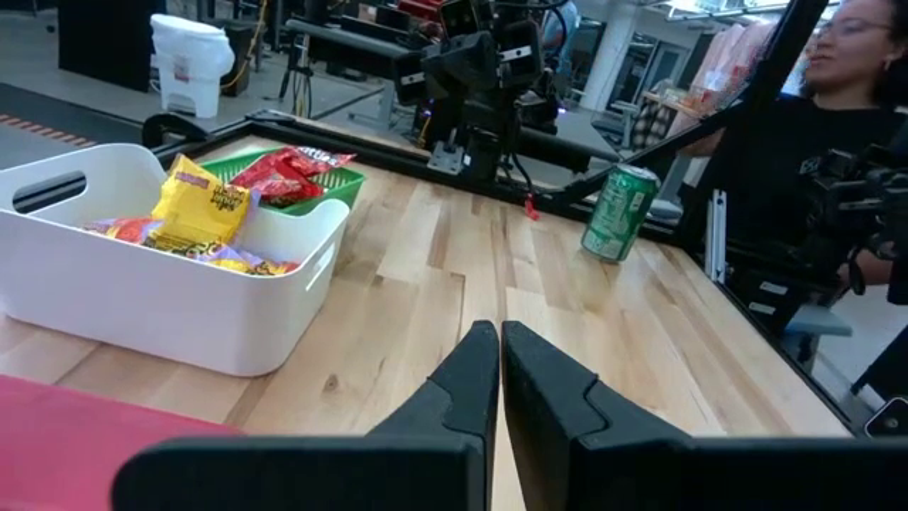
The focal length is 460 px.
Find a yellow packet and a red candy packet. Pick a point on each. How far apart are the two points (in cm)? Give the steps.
Yellow packet: at (203, 205), depth ≈ 34.2 cm
Red candy packet: at (288, 162), depth ≈ 47.3 cm
Offset across the image ≈ 6.2 cm
Depth offset = 47.3 - 34.2 = 13.1 cm
Distance = √(offset across the image² + depth offset²) = √(6.2² + 13.1²) = 14.5 cm
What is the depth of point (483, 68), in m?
0.513
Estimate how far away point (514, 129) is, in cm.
69.5
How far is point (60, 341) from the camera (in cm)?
27.9
